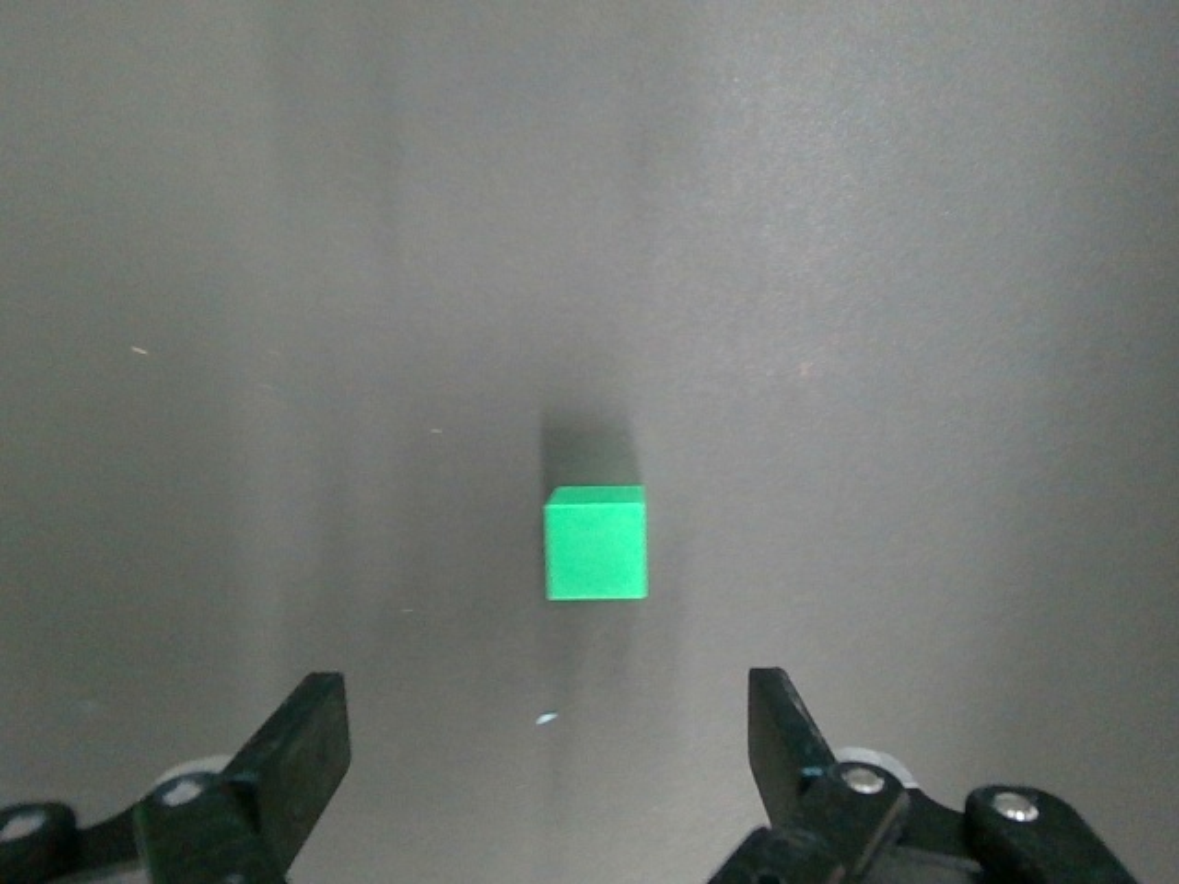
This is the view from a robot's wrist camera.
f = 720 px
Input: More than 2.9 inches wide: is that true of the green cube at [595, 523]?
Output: No.
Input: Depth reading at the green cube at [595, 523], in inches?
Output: Somewhere near 9.9 inches.
